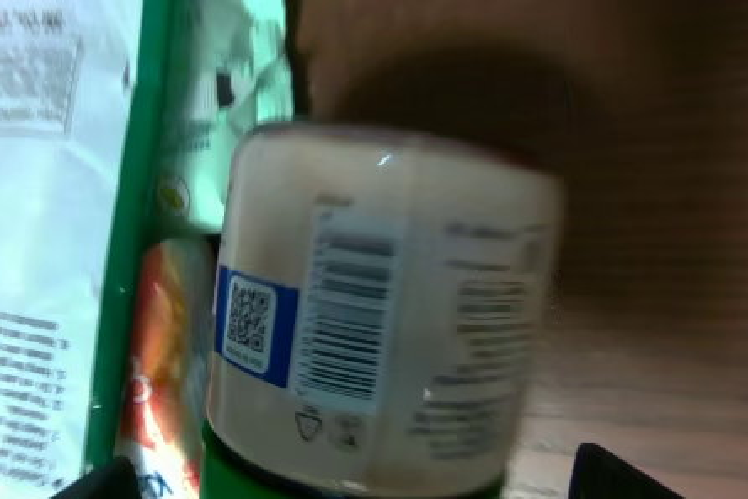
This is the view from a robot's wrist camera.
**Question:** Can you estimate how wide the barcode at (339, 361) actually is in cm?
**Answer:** 1.3 centimeters

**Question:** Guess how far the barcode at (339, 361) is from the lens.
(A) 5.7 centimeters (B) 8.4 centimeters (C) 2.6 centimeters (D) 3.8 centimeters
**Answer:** B

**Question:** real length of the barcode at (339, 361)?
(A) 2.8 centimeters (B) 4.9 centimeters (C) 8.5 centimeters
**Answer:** A

